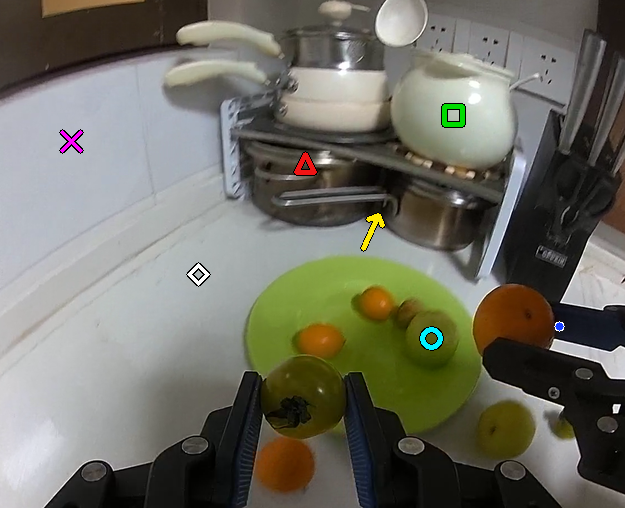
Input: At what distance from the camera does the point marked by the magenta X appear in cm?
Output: 29.6
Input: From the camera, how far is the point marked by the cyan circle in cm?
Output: 26.9
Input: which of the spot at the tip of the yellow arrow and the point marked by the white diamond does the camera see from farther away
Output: spot at the tip of the yellow arrow
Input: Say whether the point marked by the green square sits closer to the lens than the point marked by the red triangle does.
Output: Yes
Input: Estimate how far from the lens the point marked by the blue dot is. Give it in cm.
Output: 13.4
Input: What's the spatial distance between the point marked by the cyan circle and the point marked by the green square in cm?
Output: 22.3
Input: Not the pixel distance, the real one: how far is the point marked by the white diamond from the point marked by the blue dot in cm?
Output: 36.1
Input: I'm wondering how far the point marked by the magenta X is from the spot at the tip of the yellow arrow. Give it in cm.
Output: 43.8
